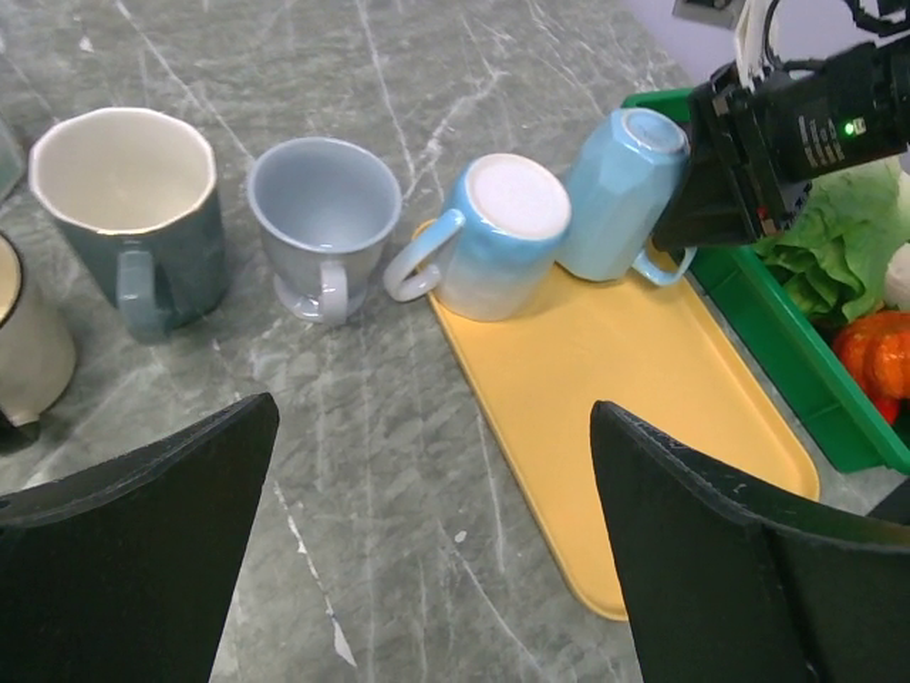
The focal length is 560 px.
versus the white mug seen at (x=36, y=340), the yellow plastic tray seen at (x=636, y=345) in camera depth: farther
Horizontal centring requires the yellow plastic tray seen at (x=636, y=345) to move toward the left.
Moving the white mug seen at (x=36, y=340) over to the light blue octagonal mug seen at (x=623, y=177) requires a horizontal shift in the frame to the right.
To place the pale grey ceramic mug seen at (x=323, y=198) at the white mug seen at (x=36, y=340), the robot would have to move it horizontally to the left in the image.
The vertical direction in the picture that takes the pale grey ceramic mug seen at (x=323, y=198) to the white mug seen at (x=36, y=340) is down.
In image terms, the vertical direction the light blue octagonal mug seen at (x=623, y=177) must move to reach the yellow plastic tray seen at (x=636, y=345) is down.
